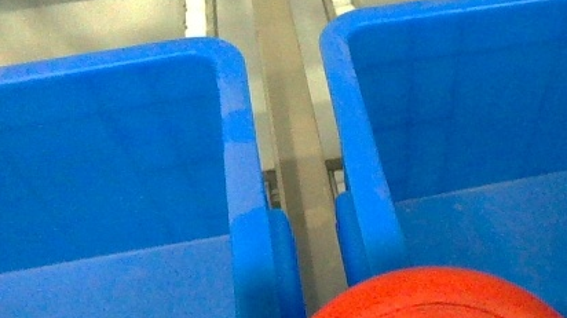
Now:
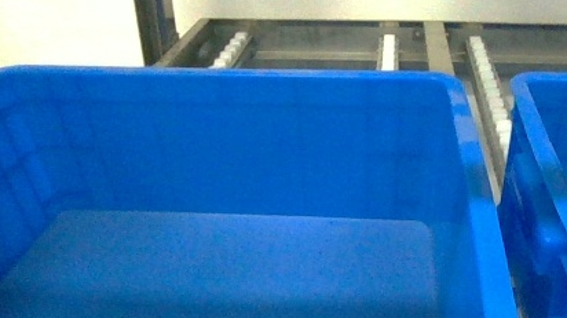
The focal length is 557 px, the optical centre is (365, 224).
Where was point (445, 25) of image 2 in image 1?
out of view
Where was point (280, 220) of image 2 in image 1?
[47, 273]
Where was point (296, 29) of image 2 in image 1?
out of view
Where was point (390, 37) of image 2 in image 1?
out of view
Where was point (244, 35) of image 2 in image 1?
out of view
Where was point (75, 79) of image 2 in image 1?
out of view
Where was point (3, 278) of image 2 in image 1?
out of view
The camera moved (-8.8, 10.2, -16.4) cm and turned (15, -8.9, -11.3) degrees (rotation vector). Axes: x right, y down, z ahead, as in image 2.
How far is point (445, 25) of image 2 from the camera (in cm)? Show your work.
Same point in image 1: out of view, so can't triangulate
Depth ~ 107.5 cm
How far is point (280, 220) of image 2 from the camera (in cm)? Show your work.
Same point in image 1: (47, 273)
Lens distortion: small
Corrected for the turn = (47, 273) rotated by (-15, 8.9, 11.3) degrees = (125, 362)
Disparity in x = 125 - 280 = -155 px
Pixels from centre = 125 - 365 = -240 px
Depth = (focal length * move right - pixels from centre * move ahead) / disparity = (557 * (-8.8) - (-240) * (-16.4)) / (-155) = (-4901.6 - 3936) / (-155) = -8837.6 / (-155) = 57.0 cm
